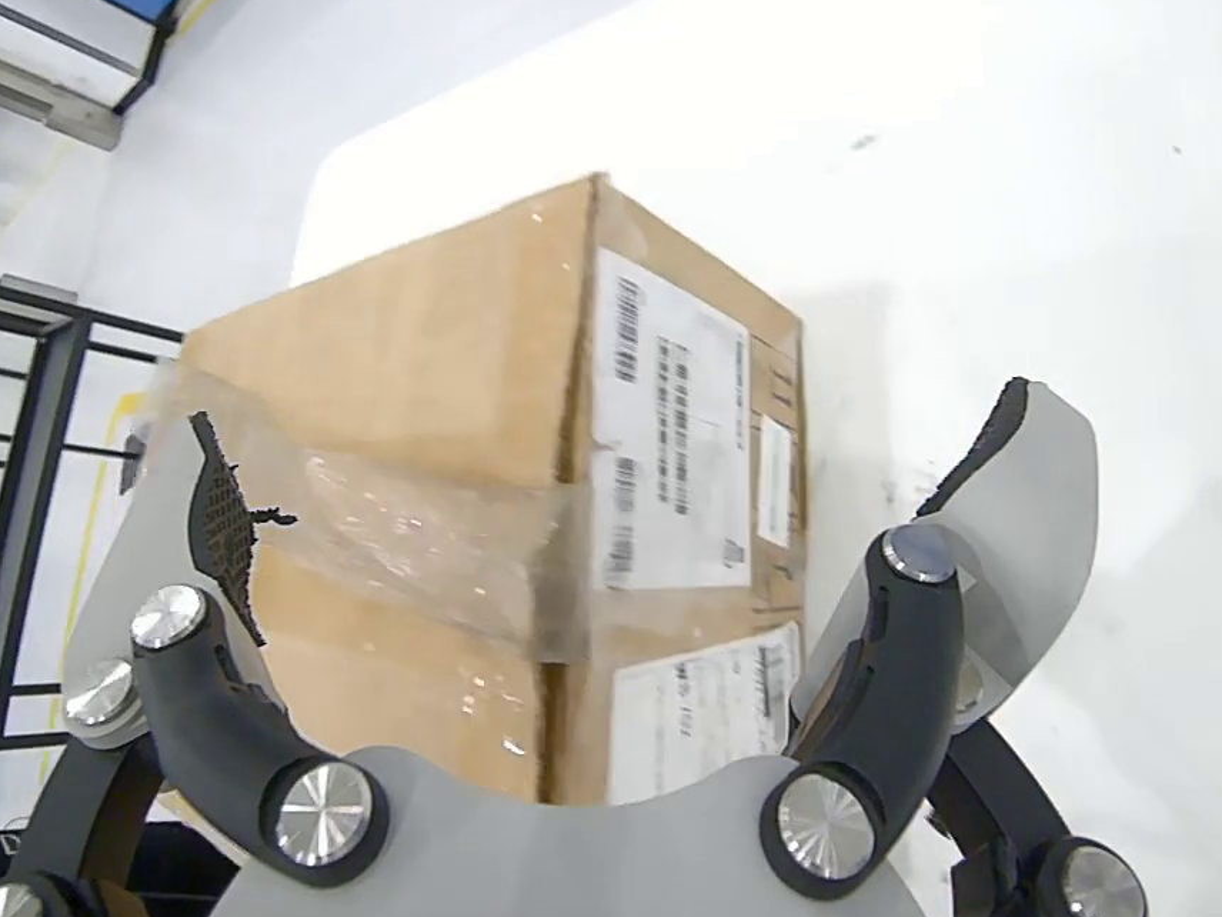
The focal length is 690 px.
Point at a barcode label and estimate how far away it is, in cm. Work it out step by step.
Position in the image: (628, 287)
Opposite edges: (625, 382), (628, 279)
Span in the image = √((628 - 625)² + (382 - 279)²) = 103 px
True span ≈ 3.2 cm
Depth = focal length × true span / span in the image = 690 × 3.2 / 103 = 21.4 cm
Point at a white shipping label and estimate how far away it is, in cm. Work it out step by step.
Position in the image: (673, 366)
Opposite edges: (669, 282), (672, 588)
Span in the image = √((672 - 669)² + (588 - 282)²) = 306 px
True span ≈ 9.8 cm
Depth = focal length × true span / span in the image = 690 × 9.8 / 306 = 22.1 cm
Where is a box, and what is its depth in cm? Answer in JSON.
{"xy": [553, 340], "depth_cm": 20.3}
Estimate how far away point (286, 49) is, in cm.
268.2
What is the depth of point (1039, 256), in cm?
26.2
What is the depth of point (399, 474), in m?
0.235
